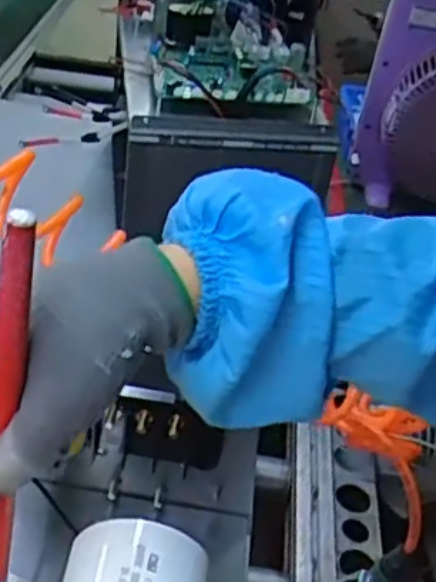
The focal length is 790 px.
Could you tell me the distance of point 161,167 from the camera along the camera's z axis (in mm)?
976

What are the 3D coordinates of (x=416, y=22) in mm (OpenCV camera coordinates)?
(277, -376, 1143)

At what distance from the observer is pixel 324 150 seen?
986 mm

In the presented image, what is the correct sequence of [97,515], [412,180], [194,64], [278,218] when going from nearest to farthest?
[278,218] → [97,515] → [194,64] → [412,180]

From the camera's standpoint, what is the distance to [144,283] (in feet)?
1.090

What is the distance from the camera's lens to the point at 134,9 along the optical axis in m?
1.198

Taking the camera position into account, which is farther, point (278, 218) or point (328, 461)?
point (328, 461)

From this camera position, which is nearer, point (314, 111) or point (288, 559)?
point (288, 559)

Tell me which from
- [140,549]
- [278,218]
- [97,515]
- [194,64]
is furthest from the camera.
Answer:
[194,64]

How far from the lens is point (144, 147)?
37.38 inches

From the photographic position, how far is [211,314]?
34.7 cm

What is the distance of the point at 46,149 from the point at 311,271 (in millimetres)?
885

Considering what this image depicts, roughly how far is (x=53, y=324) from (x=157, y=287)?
0.151 ft

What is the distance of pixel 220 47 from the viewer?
107.1 cm

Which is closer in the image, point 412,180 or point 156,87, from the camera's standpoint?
point 156,87

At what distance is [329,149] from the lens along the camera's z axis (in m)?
0.983

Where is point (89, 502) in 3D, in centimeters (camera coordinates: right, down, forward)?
(-8.5, 14.0, 51.7)

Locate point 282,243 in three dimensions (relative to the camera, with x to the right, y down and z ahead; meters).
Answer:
(0.027, -0.020, 0.332)

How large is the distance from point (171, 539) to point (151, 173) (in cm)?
64.4

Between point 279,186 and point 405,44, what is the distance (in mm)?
887

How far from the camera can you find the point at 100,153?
1181 millimetres

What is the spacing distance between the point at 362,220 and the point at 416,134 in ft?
2.790

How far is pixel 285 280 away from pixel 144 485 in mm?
233
